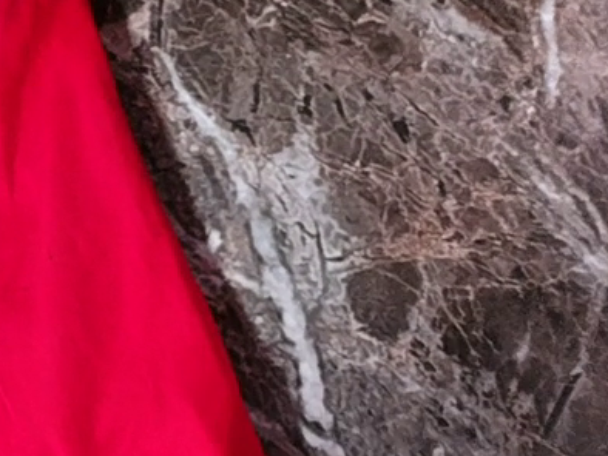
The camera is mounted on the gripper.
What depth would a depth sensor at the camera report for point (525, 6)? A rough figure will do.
104 mm.
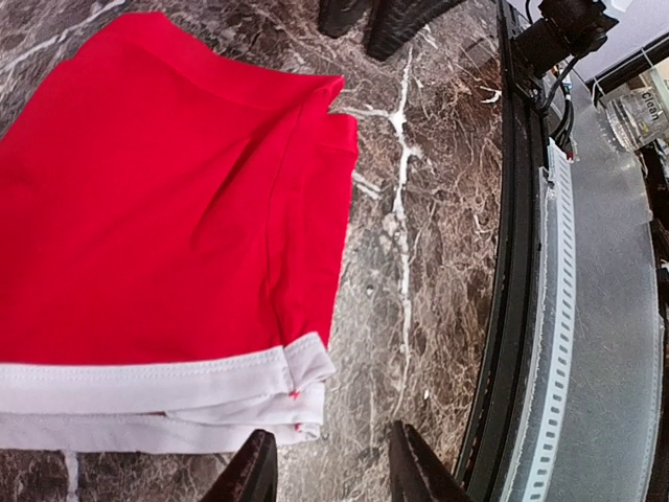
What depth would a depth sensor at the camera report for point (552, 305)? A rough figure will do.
267 mm.
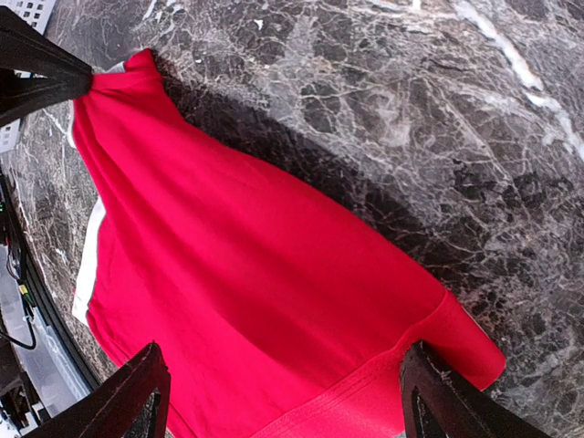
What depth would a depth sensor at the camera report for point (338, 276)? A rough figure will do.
97 mm.
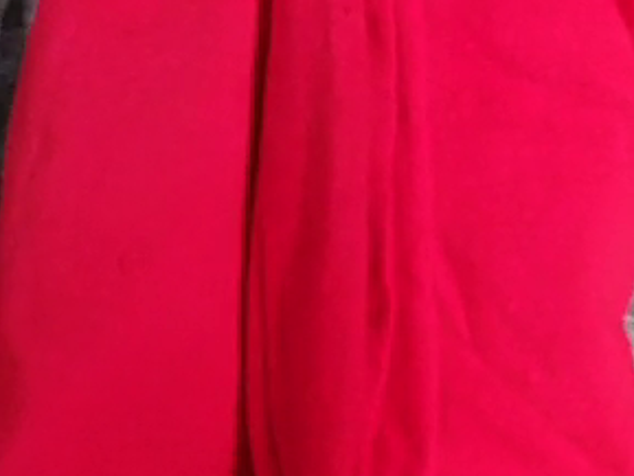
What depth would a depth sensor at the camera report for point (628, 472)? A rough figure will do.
117 mm.
